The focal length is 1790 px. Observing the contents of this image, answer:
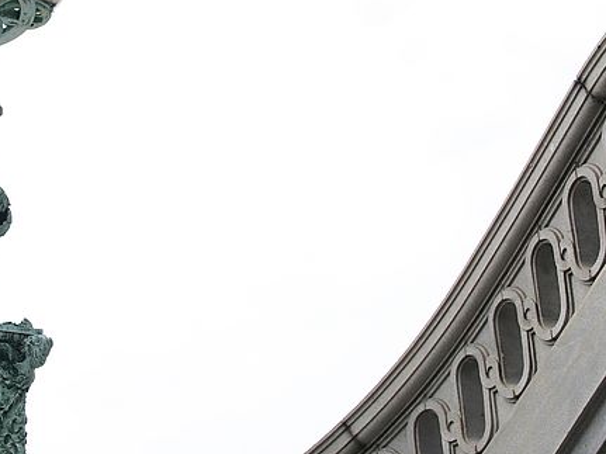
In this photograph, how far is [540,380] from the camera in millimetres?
7635

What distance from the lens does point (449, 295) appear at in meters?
8.15

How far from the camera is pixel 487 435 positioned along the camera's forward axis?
25.9 feet

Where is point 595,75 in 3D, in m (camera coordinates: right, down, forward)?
(1.21, -0.63, 7.50)

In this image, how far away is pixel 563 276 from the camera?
7.67 meters

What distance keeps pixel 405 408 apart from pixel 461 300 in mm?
619

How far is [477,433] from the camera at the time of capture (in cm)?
805

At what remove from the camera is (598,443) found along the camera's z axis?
7.46m

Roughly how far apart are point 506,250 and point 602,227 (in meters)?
0.53

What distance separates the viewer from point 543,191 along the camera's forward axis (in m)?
7.77

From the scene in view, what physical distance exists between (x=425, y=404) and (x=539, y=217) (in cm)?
106

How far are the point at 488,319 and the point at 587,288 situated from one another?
60 centimetres

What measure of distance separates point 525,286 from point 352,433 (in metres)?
1.18

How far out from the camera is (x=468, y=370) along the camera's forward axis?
320 inches

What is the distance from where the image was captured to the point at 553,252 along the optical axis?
7767mm

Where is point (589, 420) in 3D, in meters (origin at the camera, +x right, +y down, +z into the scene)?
(1.18, 0.80, 7.48)

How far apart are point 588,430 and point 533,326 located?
529 mm

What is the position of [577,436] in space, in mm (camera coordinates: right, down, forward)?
(1132, 867, 7509)
